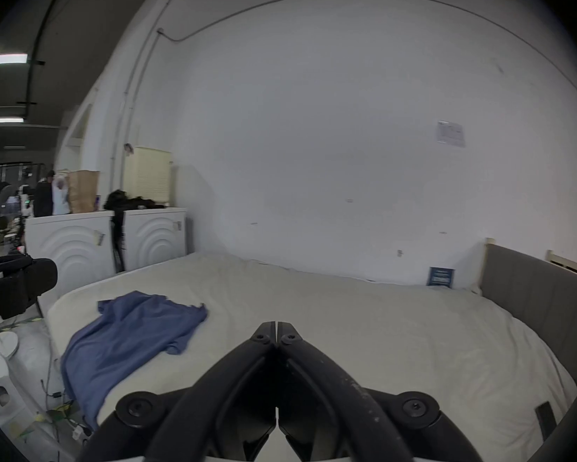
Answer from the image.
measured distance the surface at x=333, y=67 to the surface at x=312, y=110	0.40 m.
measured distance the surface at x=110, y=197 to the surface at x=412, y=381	1.88 m.
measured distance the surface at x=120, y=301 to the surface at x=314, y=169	1.21 m.
